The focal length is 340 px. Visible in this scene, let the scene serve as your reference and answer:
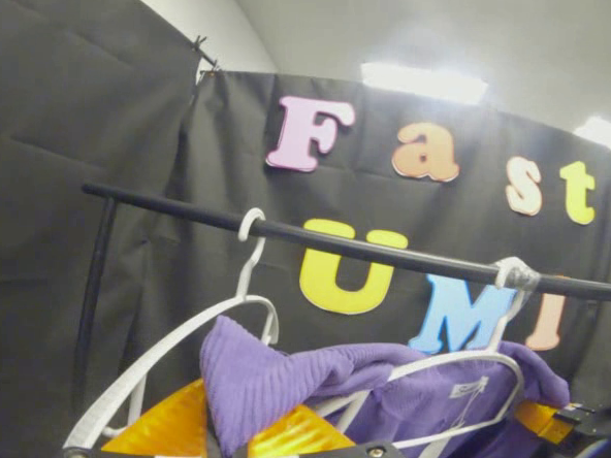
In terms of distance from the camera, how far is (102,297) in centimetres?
83.2

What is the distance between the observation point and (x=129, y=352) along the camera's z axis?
2.952ft

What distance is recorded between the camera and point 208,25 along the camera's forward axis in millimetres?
1641

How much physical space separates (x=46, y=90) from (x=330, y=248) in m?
0.848

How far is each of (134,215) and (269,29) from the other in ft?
8.176

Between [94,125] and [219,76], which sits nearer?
[94,125]

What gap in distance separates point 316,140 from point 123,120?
2.247ft

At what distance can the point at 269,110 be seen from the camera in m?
1.211

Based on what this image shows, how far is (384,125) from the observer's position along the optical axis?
3.867 ft

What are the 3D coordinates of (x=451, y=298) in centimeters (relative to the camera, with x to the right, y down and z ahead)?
(50.2, 26.3, 100.6)

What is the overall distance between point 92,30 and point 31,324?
101.8cm

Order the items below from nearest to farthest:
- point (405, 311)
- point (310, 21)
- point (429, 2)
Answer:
1. point (405, 311)
2. point (429, 2)
3. point (310, 21)

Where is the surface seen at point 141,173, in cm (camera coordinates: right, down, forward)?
(-54.5, -21.1, 99.0)

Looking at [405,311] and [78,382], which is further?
[405,311]

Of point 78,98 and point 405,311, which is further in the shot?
point 405,311

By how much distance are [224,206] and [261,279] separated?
0.314 meters

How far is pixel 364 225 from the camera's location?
3.664 feet

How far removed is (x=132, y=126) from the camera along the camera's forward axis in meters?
0.919

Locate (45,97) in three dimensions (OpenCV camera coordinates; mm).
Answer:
(-650, -391, 585)

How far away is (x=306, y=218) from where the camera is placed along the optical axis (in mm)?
1132

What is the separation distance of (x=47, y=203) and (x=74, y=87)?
1.286ft

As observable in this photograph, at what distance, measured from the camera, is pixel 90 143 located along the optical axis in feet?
2.505

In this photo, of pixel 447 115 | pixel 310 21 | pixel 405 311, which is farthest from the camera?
pixel 310 21
